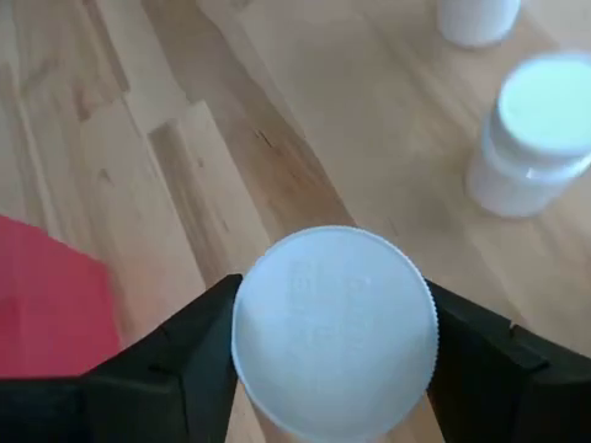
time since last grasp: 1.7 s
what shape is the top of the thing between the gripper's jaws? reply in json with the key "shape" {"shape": "round"}
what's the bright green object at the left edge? the object at the left edge is actually red, not green, and it's not clear what it is.
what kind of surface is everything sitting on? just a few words a light wood-plank surface
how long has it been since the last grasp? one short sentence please it's been 1.7 s since the last grasp.
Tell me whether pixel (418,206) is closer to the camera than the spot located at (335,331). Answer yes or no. no
